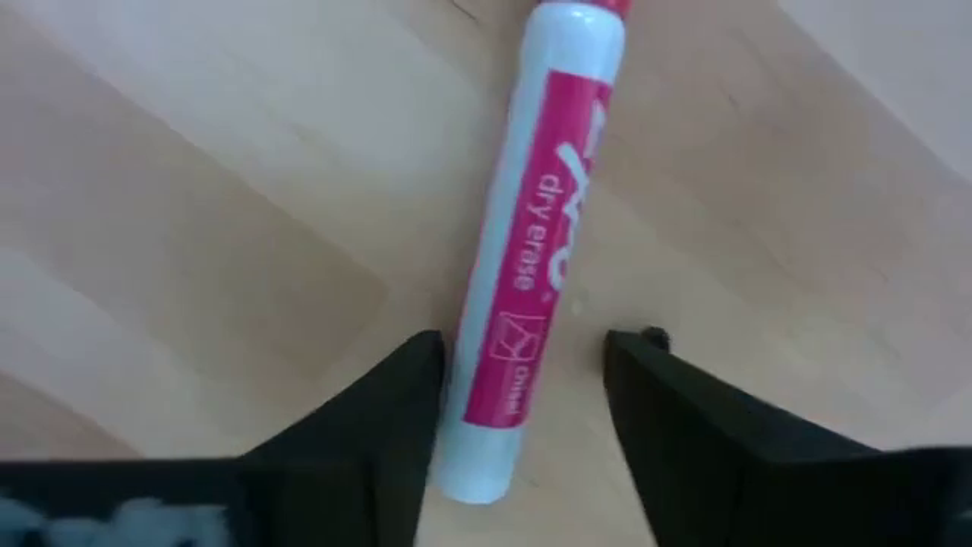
Would you say the pink dry-erase marker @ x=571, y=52 is less than 0.11 m from the gripper's fingertips? (yes/no)
Yes

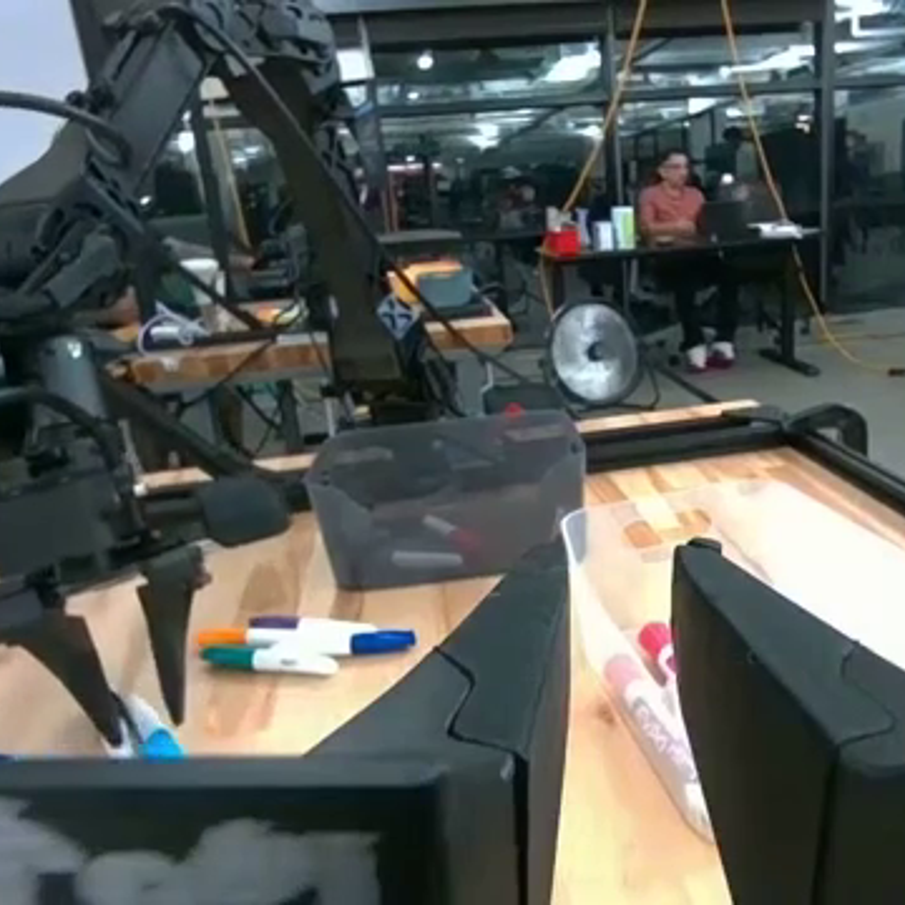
Would you say the marker @ x=285, y=657 is less than 0.21 m from the gripper's fingertips? (yes/no)
No

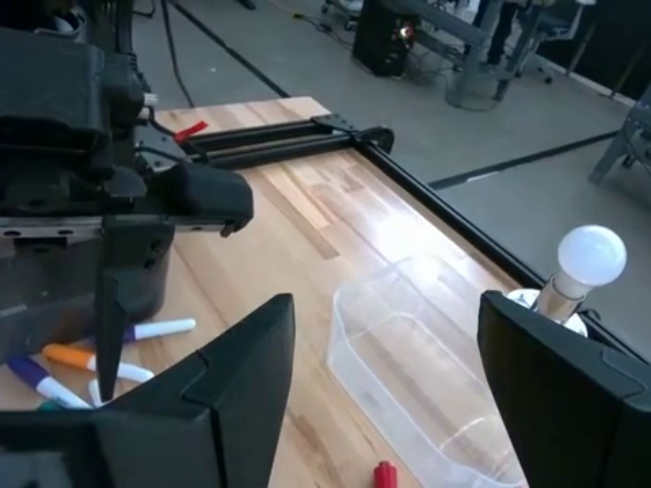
Would you say the orange marker @ x=64, y=354 is less than 0.2 m from the gripper's fingertips? (yes/no)
No

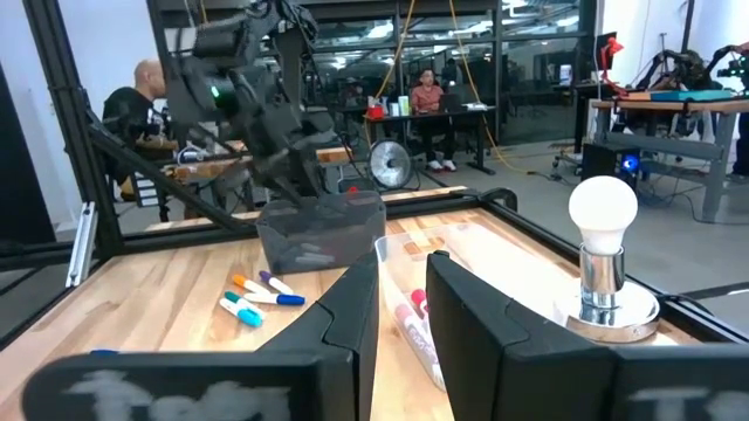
Would you say the blue-capped marker @ x=272, y=298 is less than 0.2 m from the gripper's fingertips? (yes/no)
No

